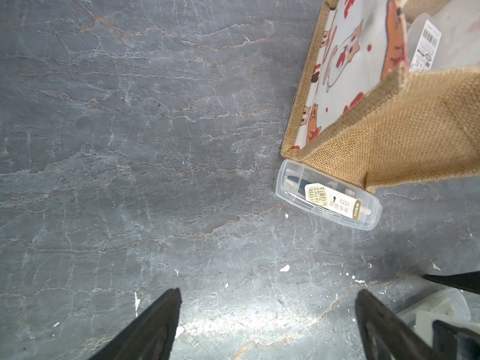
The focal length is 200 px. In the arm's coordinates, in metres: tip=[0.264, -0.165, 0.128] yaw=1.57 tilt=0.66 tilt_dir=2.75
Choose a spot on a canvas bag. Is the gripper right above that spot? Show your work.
Canvas bag: at (434, 125)
Where the gripper would land: (235, 249)
Error right in the image ≈ 0.138 m
Error up in the image ≈ 0.098 m
Image right, in the arm's axes = (cos(yaw), sin(yaw)) = (cos(1.57), sin(1.57)) = (0.001, 1.000)
Image up, in the arm's axes = (-sin(yaw), cos(yaw)) = (-1.000, 0.001)
Move = error right * image right + error up * image up = 0.138 * (0.001, 1.000) + 0.098 * (-1.000, 0.001) = (-0.098, 0.138) m
New position = tip + move = (0.264, -0.165) + (-0.098, 0.138) = (0.166, -0.027) m
Length of the move = sqrt((-0.098)^2 + 0.138^2) = 0.169 m
Lined up (within 0.02 m)? 0.169 >= 0.02, so no
